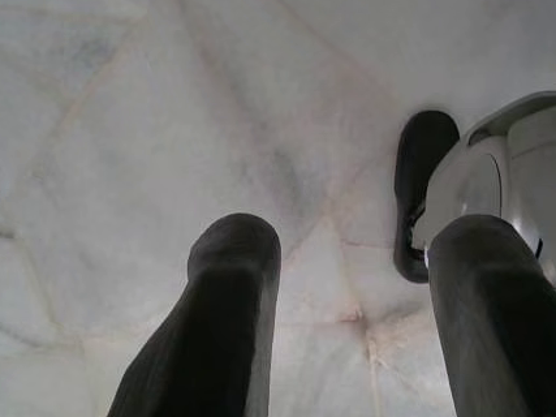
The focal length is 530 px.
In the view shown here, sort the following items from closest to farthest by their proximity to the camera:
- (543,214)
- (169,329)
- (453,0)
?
(169,329) < (543,214) < (453,0)

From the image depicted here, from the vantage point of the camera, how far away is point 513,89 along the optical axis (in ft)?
1.79

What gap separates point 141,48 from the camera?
22.91 inches

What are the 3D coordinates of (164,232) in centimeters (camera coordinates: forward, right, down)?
(61.6, -13.0, 2.8)

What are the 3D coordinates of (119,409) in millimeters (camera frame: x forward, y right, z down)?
(68, -20, 26)

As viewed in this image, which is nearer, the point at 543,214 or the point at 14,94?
the point at 543,214

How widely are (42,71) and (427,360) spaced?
547mm

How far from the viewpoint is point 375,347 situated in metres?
0.61

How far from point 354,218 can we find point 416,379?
208mm

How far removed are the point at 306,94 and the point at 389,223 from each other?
6.70 inches

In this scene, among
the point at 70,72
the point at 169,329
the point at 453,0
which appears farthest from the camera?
the point at 70,72

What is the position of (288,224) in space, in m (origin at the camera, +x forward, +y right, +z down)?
(0.598, 0.013, 0.018)

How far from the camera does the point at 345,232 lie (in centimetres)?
59.1

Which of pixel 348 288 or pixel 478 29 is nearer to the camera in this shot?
pixel 478 29

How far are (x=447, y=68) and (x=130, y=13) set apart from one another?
0.34m

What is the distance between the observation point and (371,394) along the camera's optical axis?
0.62 m

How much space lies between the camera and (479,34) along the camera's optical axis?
1.777ft

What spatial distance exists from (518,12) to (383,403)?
1.534ft

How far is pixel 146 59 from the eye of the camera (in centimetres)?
58.3

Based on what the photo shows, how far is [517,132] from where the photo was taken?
0.23 m

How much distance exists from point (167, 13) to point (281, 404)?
46.9cm

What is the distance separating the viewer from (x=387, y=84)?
559 millimetres

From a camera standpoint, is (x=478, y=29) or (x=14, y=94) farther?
(x=14, y=94)
